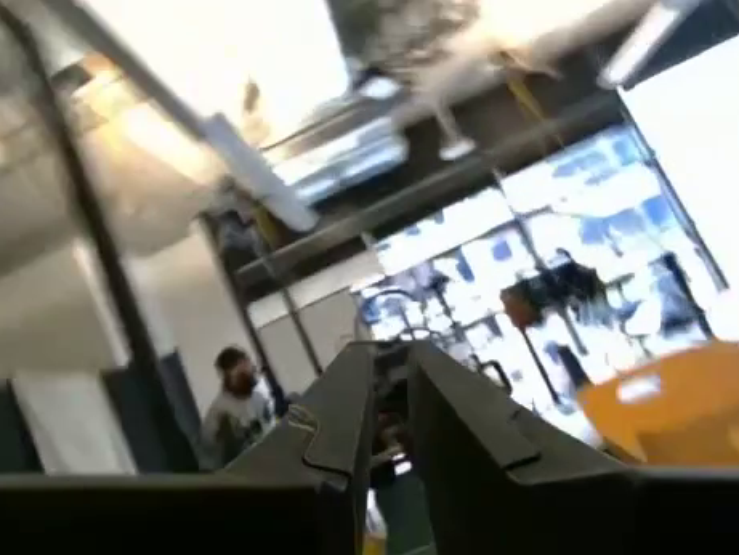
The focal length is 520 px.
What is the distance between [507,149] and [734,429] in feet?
12.21

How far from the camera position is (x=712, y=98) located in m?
3.77

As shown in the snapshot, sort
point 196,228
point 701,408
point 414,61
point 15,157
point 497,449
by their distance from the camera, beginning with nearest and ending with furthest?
point 497,449, point 701,408, point 15,157, point 414,61, point 196,228

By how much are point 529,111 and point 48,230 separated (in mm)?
3335

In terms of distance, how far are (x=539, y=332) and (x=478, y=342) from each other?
1.393 feet

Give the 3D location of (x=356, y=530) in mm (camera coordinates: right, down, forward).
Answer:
(-2, 34, 71)

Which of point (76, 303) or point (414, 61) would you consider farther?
point (414, 61)

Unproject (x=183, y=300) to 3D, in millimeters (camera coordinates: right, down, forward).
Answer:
(-1285, 161, 3558)

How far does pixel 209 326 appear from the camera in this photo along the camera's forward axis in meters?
3.52

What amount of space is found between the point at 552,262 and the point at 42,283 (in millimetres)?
3237

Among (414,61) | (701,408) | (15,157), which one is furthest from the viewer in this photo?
(414,61)

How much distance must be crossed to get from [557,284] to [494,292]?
1.430 feet

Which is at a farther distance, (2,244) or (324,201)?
(324,201)

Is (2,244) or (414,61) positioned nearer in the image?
(2,244)

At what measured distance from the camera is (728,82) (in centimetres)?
374.4

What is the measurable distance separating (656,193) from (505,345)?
5.069 ft

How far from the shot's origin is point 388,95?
347.8 centimetres

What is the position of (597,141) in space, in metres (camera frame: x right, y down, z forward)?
(1.681, -1.002, 3.926)

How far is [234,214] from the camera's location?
3.82 metres

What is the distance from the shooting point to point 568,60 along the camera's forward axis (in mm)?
4013

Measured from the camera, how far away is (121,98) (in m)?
2.65

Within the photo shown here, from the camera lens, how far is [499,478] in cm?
6.1

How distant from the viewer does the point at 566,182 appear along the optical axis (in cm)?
391.1
